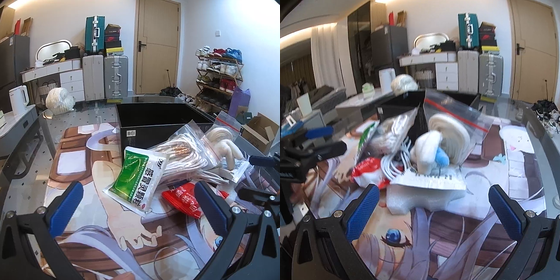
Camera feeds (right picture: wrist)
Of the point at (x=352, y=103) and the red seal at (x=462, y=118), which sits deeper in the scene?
It would be the point at (x=352, y=103).
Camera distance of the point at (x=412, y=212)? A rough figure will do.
Approximately 136 mm.
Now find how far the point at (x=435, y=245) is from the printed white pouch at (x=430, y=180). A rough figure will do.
69 mm or so.
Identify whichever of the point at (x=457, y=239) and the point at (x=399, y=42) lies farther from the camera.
The point at (x=399, y=42).
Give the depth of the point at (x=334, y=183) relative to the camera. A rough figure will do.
Somewhere near 185 mm.
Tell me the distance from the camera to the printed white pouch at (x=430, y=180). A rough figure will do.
The camera is 116 mm from the printed white pouch at (x=430, y=180).
